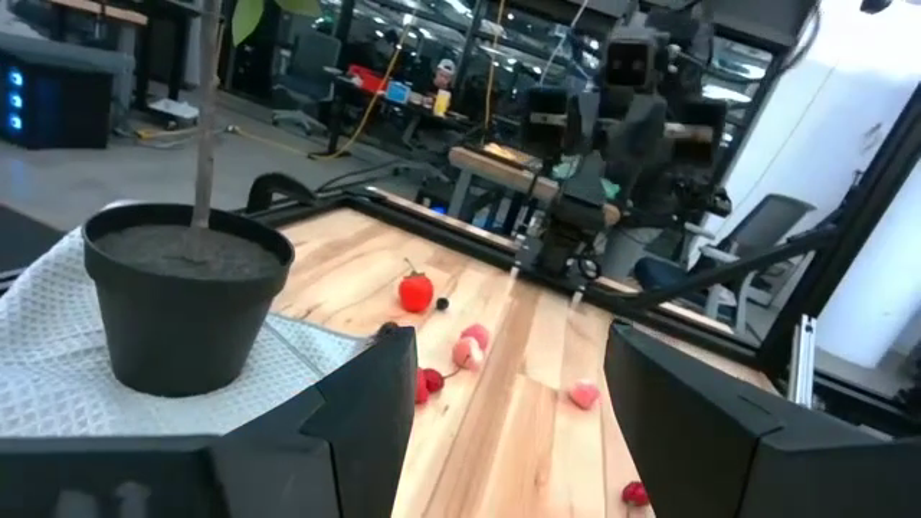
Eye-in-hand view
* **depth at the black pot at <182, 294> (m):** 0.263
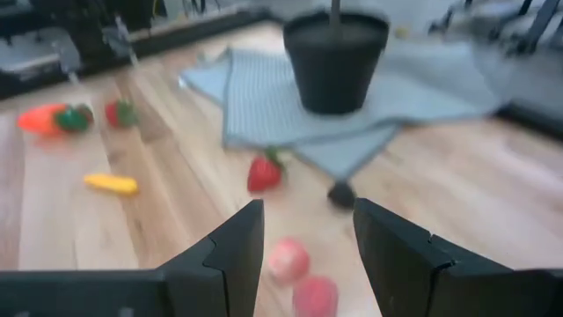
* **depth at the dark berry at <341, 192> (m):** 0.248
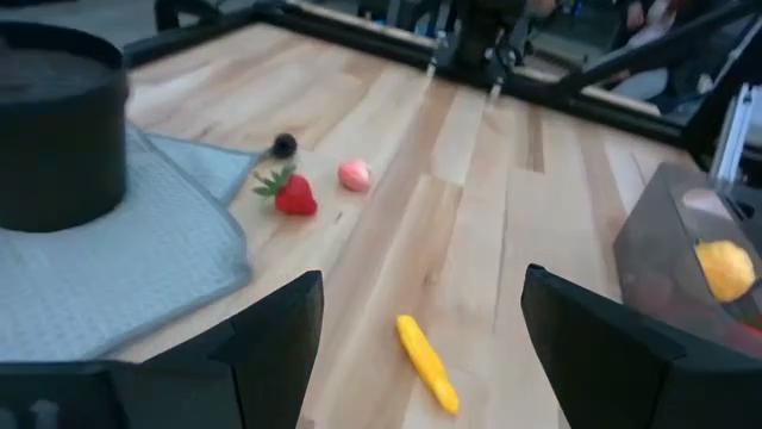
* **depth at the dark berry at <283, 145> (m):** 0.372
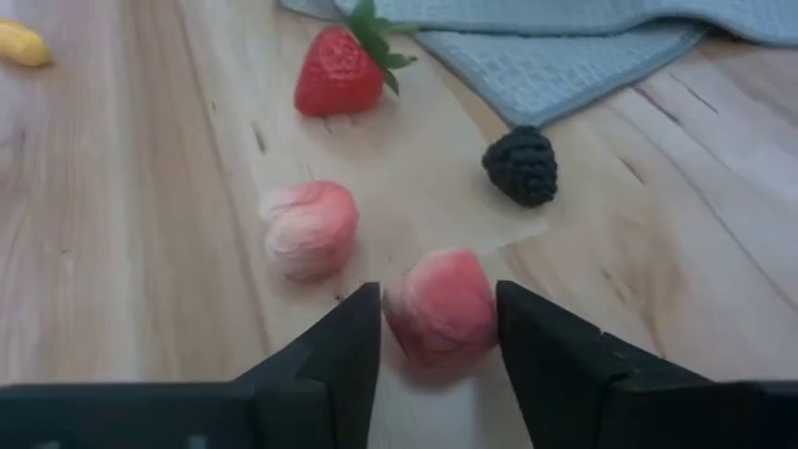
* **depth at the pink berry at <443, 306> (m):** 0.101
